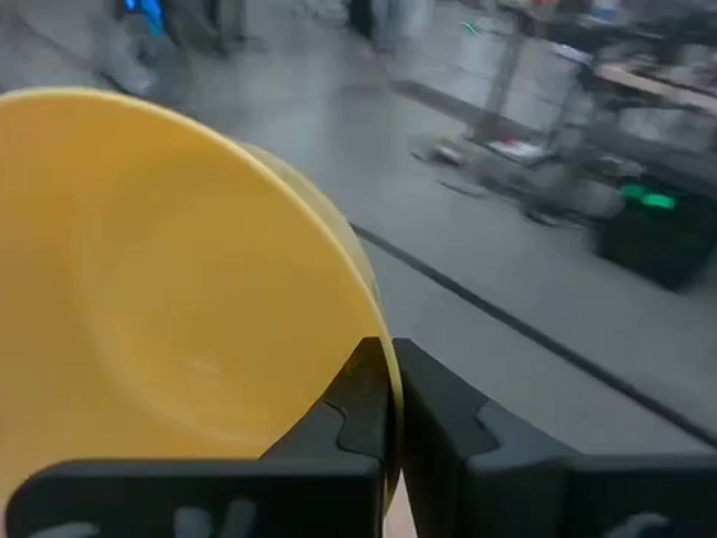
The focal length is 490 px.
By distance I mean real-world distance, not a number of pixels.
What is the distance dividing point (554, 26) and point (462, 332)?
6.350 feet

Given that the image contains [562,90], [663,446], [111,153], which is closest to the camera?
[111,153]

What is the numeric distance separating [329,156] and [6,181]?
9.971 feet

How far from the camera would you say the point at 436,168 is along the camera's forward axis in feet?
10.447

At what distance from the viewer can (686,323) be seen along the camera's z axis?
7.463 ft

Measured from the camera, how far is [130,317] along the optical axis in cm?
14.5

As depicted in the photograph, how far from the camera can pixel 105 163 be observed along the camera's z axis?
119 mm

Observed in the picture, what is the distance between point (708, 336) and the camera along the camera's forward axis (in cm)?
222.0

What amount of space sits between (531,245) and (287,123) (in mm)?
1834

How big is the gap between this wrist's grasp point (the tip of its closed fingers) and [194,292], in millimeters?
65

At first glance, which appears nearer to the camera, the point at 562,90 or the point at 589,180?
the point at 589,180

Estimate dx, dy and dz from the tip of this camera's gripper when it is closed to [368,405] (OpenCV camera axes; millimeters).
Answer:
(-5, 1, -36)

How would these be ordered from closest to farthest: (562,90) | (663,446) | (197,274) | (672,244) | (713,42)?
1. (197,274)
2. (663,446)
3. (672,244)
4. (713,42)
5. (562,90)

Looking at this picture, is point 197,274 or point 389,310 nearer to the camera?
point 197,274

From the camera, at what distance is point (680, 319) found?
7.540ft

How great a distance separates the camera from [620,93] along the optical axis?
8.921 ft

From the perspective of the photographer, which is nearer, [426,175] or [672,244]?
[672,244]

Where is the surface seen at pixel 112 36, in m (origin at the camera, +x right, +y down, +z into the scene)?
(-1.669, -1.575, 3.214)

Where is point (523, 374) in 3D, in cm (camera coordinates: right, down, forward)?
(61.3, 39.3, 182.4)

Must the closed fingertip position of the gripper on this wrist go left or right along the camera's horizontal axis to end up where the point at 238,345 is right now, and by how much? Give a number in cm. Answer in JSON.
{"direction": "left", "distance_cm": 4.3}

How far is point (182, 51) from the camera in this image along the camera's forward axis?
389.8cm

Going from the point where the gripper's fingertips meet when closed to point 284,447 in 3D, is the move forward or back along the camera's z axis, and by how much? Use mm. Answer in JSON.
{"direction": "back", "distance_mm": 49}

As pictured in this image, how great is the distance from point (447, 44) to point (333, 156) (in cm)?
220.6

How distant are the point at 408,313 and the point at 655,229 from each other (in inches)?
54.95

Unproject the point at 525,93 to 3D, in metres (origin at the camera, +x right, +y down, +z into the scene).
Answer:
(1.233, -1.304, 3.646)

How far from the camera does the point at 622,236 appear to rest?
2.542m

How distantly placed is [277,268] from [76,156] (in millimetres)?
56
